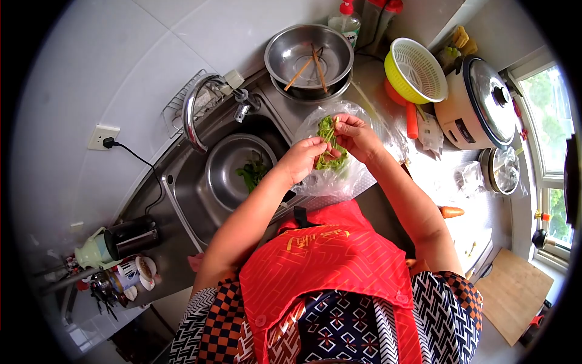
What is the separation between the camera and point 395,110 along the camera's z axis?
1.751ft

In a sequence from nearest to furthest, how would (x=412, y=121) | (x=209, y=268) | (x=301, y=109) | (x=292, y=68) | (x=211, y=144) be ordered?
(x=209, y=268) → (x=412, y=121) → (x=292, y=68) → (x=301, y=109) → (x=211, y=144)

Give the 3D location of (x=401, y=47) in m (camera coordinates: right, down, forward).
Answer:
(0.322, -0.407, 0.391)

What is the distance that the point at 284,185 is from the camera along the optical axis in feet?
1.216

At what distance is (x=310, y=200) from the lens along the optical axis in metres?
0.572

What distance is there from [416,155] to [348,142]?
0.992 ft

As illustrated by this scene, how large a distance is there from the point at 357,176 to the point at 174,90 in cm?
53.2

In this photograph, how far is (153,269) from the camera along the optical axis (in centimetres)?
63.6

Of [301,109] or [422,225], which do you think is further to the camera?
[301,109]

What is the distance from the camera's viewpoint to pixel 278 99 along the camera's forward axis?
0.597m

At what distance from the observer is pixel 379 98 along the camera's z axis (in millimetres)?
538

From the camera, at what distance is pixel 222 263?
0.279 m

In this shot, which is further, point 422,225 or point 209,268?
point 422,225

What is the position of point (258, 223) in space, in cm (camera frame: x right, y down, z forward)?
(-6.9, 7.9, 34.1)

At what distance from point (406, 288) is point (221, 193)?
735 mm

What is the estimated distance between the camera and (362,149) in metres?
0.367

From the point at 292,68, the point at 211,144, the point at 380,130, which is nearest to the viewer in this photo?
the point at 292,68

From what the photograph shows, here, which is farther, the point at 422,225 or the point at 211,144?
the point at 211,144

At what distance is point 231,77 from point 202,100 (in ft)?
0.287

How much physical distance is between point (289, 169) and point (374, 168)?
0.587 feet

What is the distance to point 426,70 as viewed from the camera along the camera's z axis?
0.413 m

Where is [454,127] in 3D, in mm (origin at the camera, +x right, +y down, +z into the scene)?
(500, -168, 411)

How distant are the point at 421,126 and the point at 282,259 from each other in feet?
1.921
